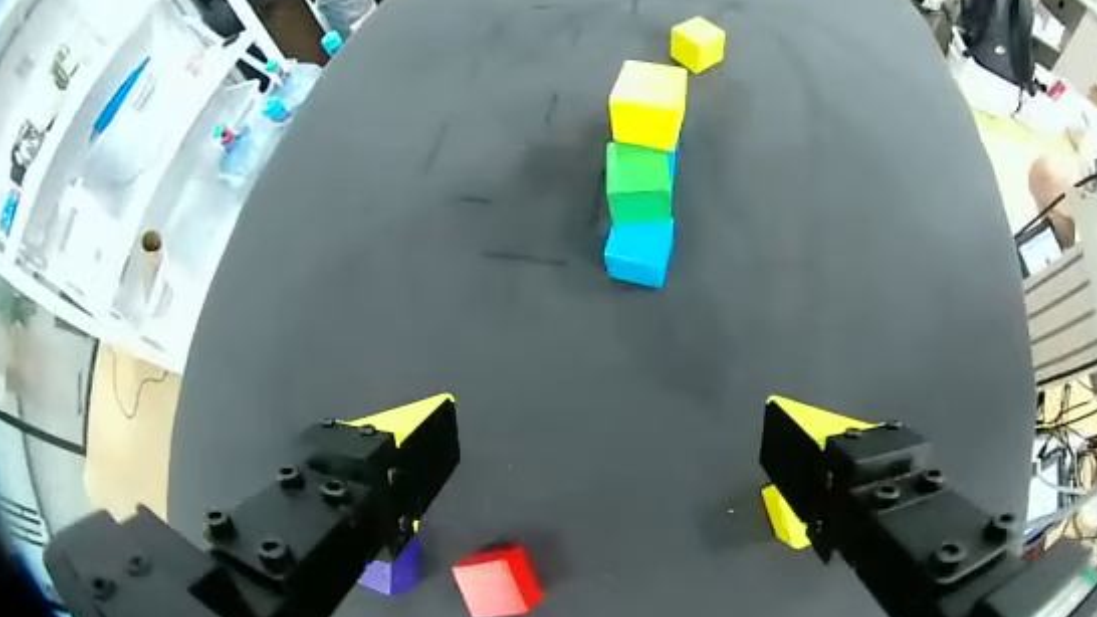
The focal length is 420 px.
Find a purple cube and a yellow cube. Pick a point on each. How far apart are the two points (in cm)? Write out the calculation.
Purple cube: pixel (394, 575), depth ≈ 14.4 cm
Yellow cube: pixel (649, 93), depth ≈ 17.9 cm
Difference in the image plane ≈ 26.5 cm
Depth difference = 17.9 - 14.4 = 3.5 cm
Total distance = sqrt(difference in the image plane^2 + depth difference^2) = sqrt(26.5^2 + 3.5^2) = 26.7 cm
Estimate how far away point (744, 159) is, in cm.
26.8
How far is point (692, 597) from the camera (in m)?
0.156
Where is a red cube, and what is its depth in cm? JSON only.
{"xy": [497, 581], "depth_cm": 14.3}
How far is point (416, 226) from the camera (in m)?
0.265
